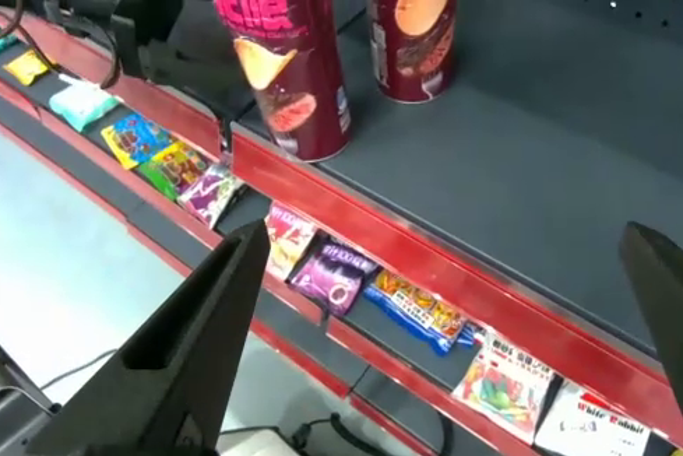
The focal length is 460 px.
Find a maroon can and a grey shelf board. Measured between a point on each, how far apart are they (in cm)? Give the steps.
Maroon can: at (284, 28), depth ≈ 25.1 cm
Grey shelf board: at (597, 127), depth ≈ 36.9 cm
Difference across the image ≈ 22.0 cm
Depth difference = 36.9 − 25.1 = 11.8 cm
Distance = √(difference across the image² + depth difference²) = √(22.0² + 11.8²) = 25.0 cm
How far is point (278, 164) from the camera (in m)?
0.366
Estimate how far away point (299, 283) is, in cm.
77.2
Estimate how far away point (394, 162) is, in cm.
35.4
